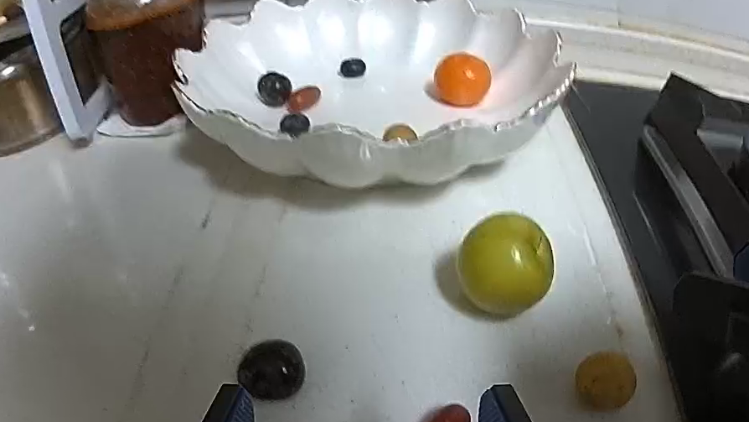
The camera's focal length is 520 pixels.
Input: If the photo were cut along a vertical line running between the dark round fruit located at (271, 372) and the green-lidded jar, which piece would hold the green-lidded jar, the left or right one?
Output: left
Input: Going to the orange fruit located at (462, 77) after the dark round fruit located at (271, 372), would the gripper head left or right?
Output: right
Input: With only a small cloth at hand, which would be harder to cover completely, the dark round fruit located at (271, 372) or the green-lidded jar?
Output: the green-lidded jar
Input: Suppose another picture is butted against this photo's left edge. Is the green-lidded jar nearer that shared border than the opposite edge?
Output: yes
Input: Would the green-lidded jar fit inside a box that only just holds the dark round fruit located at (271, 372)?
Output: no
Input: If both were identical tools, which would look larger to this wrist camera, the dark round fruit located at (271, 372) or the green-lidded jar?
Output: the dark round fruit
